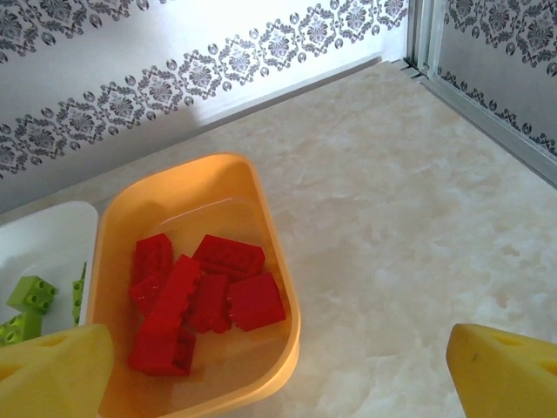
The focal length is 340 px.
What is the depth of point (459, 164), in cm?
36.6
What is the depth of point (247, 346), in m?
0.289
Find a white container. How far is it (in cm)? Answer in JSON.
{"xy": [47, 244], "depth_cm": 39.1}
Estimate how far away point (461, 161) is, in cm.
36.8
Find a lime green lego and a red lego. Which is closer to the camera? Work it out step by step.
Lime green lego: pixel (33, 293), depth ~ 35.0 cm
Red lego: pixel (254, 296), depth ~ 28.4 cm
Depths: 28.4 < 35.0
Closer to the camera: red lego
